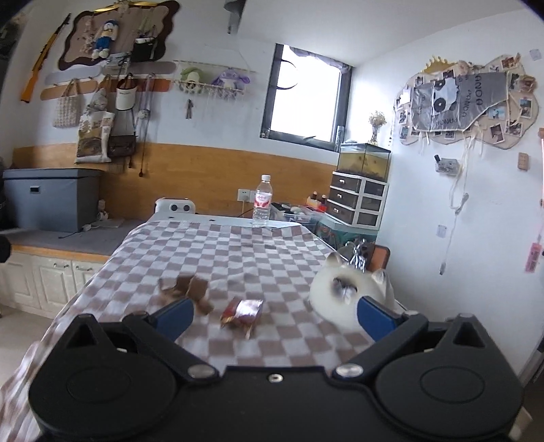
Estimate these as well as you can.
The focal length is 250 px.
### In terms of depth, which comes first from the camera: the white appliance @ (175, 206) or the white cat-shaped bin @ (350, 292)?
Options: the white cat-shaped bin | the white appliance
the white cat-shaped bin

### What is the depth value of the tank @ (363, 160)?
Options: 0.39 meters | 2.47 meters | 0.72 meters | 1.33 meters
1.33 meters

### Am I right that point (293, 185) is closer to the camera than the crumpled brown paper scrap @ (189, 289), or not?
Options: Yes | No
No

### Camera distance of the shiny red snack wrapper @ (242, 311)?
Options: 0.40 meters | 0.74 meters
0.40 meters

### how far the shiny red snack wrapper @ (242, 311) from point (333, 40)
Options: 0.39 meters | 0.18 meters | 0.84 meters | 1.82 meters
1.82 meters

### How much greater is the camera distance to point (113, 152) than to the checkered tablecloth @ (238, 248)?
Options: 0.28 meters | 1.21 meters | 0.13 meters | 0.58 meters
0.58 meters

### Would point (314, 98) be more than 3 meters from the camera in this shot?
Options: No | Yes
No

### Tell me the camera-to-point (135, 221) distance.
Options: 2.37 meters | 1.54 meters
1.54 meters

